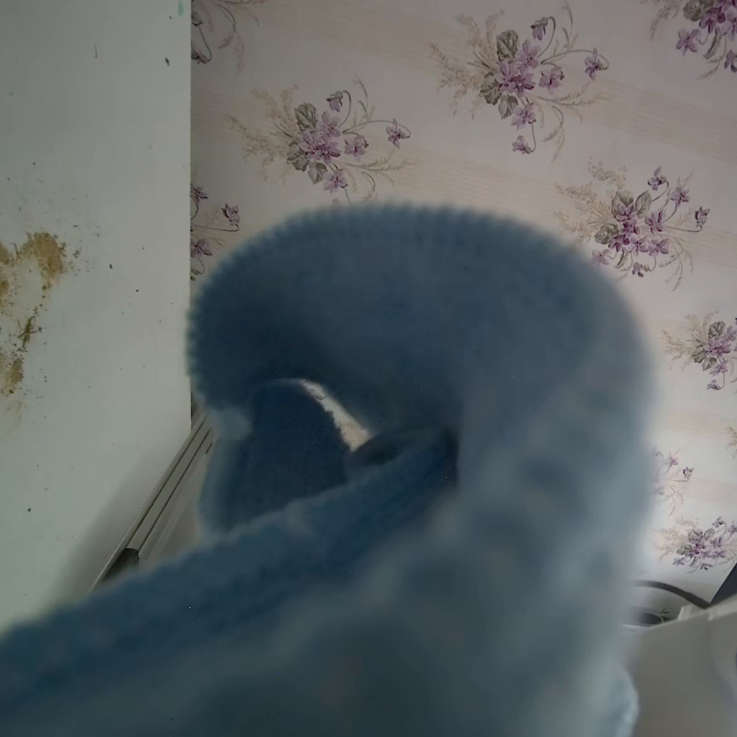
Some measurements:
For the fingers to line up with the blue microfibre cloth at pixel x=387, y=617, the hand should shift 5 mm left.
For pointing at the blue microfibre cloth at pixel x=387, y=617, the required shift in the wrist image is up.
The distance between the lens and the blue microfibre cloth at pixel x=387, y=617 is 77 mm.
